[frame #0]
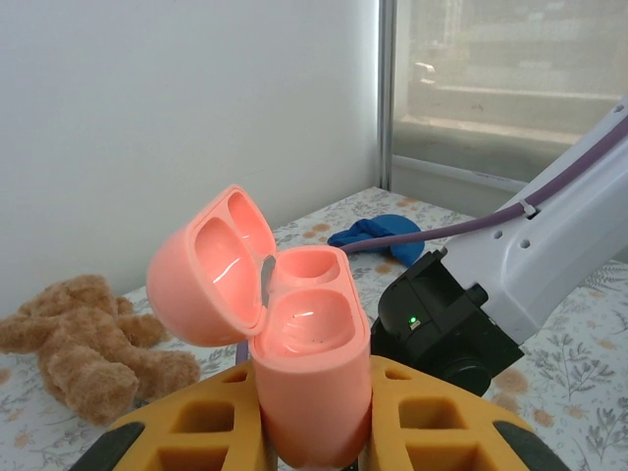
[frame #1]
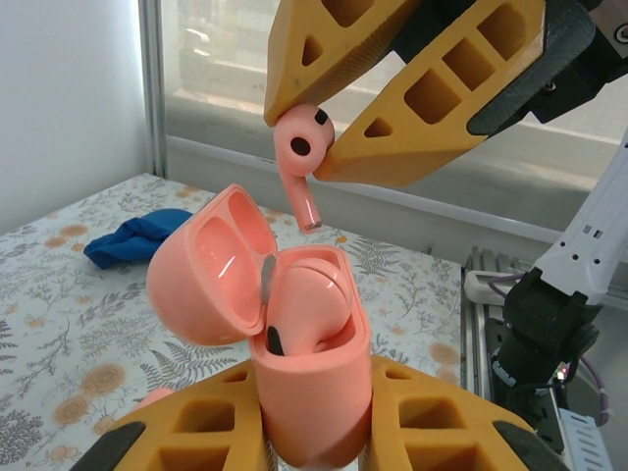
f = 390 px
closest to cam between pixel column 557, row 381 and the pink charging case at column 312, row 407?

pink charging case at column 312, row 407

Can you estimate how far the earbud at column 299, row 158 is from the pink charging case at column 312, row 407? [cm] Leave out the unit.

5.1

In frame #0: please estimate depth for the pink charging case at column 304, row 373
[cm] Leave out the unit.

5.9

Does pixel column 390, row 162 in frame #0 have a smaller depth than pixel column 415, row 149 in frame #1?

no

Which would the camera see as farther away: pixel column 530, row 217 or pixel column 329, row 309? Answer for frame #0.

pixel column 530, row 217

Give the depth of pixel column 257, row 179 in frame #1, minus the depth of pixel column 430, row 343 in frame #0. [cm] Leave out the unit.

68.7

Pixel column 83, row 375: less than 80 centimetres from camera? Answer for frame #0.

yes

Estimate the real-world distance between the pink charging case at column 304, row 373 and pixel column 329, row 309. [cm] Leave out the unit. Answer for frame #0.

1.6

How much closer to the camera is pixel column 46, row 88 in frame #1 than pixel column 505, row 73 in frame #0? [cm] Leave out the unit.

16.3

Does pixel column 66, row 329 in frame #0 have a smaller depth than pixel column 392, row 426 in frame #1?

no

